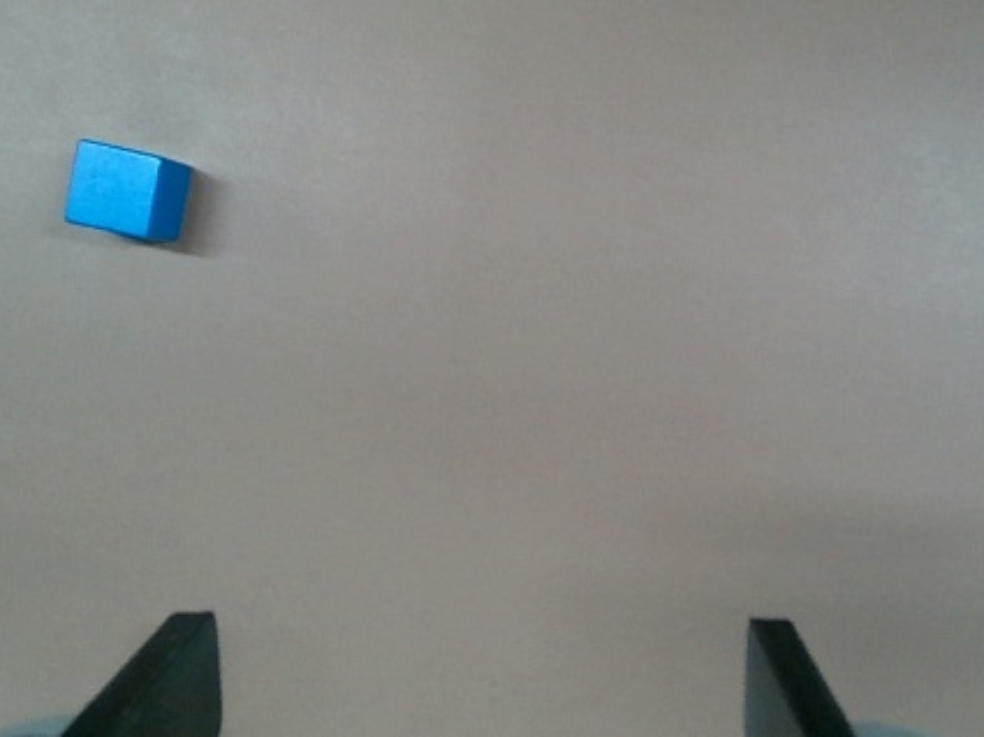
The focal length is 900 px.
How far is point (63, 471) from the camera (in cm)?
57.0
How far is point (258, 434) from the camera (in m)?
0.575
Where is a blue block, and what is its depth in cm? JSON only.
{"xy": [126, 193], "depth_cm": 51.1}
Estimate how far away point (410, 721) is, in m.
0.591
